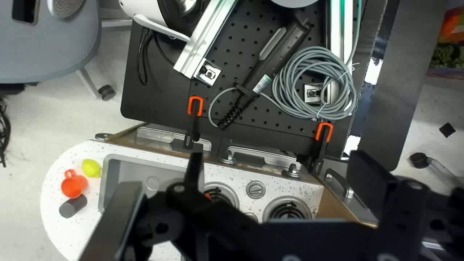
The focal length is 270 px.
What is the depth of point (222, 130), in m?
0.55
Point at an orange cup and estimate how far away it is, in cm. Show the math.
Pixel: (74, 184)
Endpoints: (65, 195), (78, 175)
Apparent size = √((78 - 65)² + (195 - 175)²) = 24 px
True size ≈ 6.2 cm
Distance from the camera = focal length × true size / apparent size = 270 × 6.2 / 24 = 69.8 cm
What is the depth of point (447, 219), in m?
0.11
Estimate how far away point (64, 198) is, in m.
0.75
